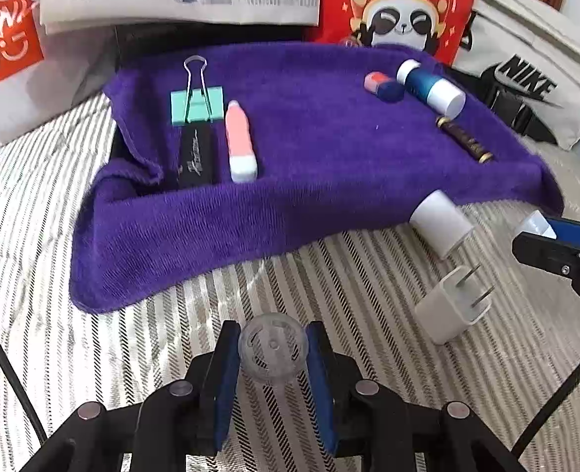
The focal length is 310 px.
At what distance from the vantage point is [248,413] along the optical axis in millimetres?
112

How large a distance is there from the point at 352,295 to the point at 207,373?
0.296 ft

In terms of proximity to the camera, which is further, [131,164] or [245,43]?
[245,43]

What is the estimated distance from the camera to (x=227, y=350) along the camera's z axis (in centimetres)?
9.5

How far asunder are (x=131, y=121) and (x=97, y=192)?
0.071 metres

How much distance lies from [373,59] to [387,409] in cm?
34.1

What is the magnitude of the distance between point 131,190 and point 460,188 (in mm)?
195

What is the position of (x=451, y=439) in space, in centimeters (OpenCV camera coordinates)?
(4.0, 4.8, 5.4)

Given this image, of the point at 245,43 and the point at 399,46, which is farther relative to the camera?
the point at 399,46

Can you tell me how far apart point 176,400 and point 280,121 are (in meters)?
0.210

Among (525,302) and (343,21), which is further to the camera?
(343,21)

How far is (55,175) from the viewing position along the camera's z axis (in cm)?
18.5

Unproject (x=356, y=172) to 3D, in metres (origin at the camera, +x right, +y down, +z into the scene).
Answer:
(0.034, -0.033, 0.152)

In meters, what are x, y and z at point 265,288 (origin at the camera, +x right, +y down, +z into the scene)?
(-0.012, 0.026, 0.149)

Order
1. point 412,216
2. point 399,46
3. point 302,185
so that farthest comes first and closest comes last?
1. point 399,46
2. point 412,216
3. point 302,185

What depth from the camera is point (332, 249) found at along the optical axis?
16.6cm

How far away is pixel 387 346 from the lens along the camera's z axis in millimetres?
137

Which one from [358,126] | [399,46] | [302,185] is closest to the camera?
[302,185]

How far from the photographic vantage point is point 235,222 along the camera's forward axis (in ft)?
0.466

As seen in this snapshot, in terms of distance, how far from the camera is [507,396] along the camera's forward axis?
0.121 metres

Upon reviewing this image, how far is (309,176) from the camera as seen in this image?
14.7 centimetres

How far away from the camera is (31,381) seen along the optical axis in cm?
10.0

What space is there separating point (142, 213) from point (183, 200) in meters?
0.020
